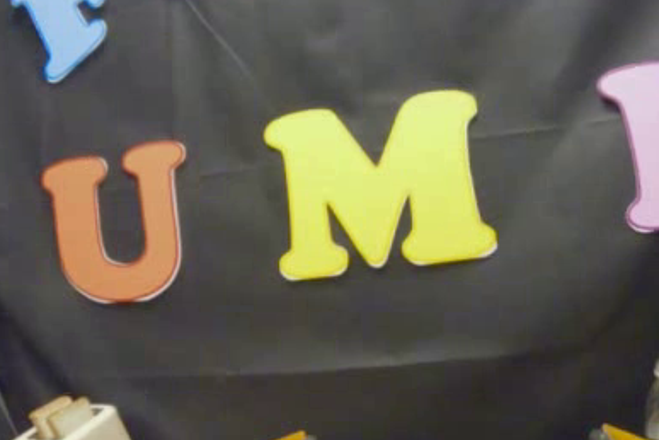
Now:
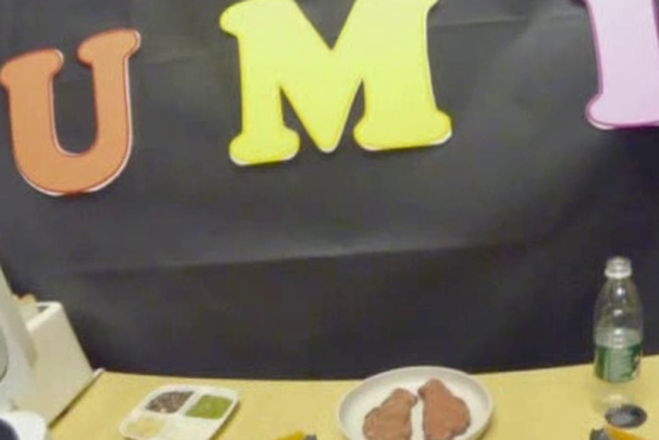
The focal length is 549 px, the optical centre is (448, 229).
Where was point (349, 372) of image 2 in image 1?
out of view
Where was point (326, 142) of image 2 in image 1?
[375, 257]
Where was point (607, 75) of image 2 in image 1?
[644, 179]
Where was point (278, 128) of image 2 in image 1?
[327, 244]
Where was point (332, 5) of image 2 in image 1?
[375, 120]
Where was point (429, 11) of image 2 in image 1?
[469, 123]
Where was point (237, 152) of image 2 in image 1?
[287, 268]
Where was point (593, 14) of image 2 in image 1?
[627, 117]
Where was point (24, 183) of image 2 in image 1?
[73, 290]
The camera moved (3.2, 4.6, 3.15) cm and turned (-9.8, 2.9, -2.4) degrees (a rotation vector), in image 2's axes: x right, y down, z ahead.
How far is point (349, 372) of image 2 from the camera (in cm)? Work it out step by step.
In image 1: out of view, so can't triangulate
Estimated depth ~ 90.0 cm
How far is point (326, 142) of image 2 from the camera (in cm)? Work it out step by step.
In image 1: (375, 257)
Lens distortion: too large to triangulate
Estimated depth ~ 84.4 cm
